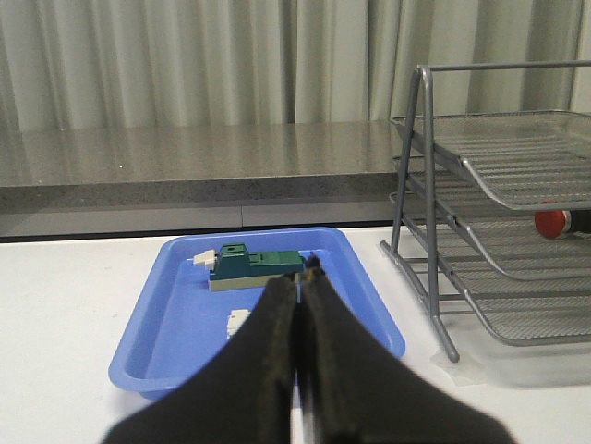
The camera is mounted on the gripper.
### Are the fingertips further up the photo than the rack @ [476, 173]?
No.

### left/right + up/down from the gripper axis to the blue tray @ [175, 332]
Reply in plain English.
Go 12.1 cm left and 22.3 cm down.

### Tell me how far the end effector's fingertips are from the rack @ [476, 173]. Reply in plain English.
The fingertips are 32.1 cm from the rack.

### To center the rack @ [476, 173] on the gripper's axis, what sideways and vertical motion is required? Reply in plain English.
Move 15.9 cm right and 4.1 cm down.

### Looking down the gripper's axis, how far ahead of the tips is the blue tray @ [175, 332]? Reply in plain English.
30.6 cm from the fingertips.

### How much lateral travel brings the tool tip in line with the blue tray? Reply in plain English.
Best guess: 12.1 cm left.

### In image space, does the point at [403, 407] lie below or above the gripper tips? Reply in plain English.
In the 2D image, the point at [403, 407] is below the gripper tips.

